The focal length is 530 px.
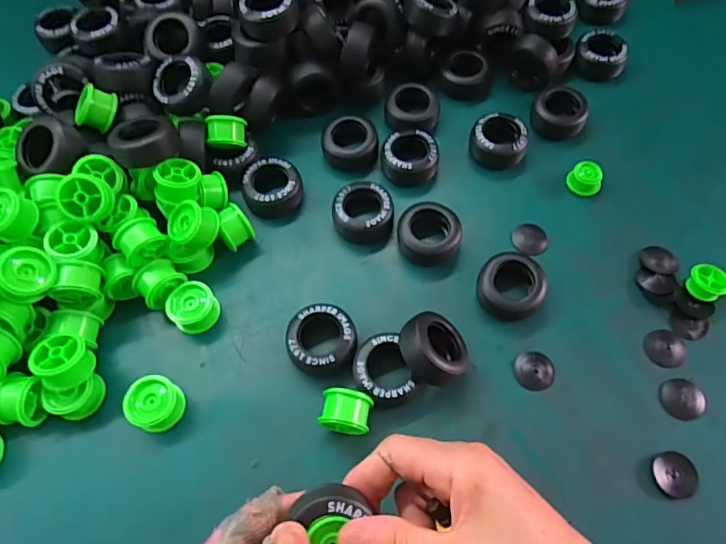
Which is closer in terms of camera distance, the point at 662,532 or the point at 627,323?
the point at 662,532

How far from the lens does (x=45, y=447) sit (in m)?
0.367

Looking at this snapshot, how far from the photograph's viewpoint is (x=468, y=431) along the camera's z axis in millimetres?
354

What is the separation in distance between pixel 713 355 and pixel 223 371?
0.354 m

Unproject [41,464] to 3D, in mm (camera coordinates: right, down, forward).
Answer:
(-216, 130, 363)

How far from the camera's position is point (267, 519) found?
0.265 meters

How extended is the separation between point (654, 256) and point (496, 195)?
13.3 centimetres

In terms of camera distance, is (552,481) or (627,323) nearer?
(552,481)

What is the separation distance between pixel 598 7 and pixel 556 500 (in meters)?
0.465

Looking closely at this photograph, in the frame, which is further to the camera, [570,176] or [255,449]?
[570,176]

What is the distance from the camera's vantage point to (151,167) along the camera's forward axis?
1.329 ft

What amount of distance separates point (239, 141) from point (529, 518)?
354mm

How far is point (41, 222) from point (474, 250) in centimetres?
32.4

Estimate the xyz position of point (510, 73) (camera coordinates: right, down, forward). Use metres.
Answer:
(0.139, -0.186, 0.489)

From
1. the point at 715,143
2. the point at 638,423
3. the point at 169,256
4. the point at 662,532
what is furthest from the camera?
the point at 715,143

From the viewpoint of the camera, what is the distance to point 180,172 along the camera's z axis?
403 millimetres

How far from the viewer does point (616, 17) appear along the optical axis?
53.0 centimetres

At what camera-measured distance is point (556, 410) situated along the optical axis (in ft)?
1.179

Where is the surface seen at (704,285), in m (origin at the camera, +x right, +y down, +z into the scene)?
(0.252, 0.010, 0.379)

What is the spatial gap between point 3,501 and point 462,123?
45.6 cm

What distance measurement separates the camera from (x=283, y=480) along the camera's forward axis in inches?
13.84

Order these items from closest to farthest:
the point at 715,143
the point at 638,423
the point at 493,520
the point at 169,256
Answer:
the point at 493,520 → the point at 638,423 → the point at 169,256 → the point at 715,143

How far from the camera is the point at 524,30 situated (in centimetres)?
48.9
